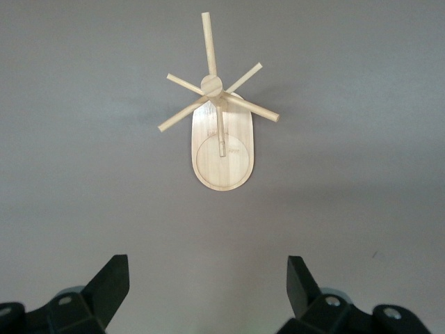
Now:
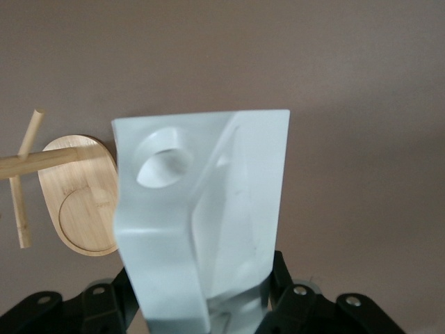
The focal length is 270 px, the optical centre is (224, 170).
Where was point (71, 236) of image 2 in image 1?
[202, 170]
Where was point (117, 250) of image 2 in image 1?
[231, 190]
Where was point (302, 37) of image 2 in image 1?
[424, 57]
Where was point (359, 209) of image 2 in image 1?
[431, 205]
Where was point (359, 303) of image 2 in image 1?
on the gripper
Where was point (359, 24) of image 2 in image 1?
out of view
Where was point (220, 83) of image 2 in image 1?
[350, 78]
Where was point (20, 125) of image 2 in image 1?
[189, 75]
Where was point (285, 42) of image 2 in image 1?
[410, 58]
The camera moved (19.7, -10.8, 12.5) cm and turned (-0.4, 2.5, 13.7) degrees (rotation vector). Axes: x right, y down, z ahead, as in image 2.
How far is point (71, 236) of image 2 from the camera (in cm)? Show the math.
Match in image 1: (202, 170)
Lens distortion: small
Without the rotation = (202, 170) rotated by (0.4, -2.5, -13.7) degrees = (191, 175)
Parallax in x = 191 - 71 = 120 px
Pixels from centre = 191 - 224 = -33 px
Depth = (focal length * move right - pixels from centre * move ahead) / parallax = (270 * 19.7 - (-33) * 12.5) / 120 = (5319 - (-412.5)) / 120 = 5731.5 / 120 = 47.8 cm
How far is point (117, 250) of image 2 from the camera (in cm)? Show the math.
Match in image 1: (231, 190)
Lens distortion: small
Without the rotation = (231, 190) rotated by (0.4, -2.5, -13.7) degrees = (224, 187)
Parallax in x = 224 - 117 = 107 px
Pixels from centre = 224 - 224 = 0 px
Depth = (focal length * move right - pixels from centre * move ahead) / parallax = (270 * 19.7 - 0 * 12.5) / 107 = (5319 - 0) / 107 = 5319 / 107 = 49.7 cm
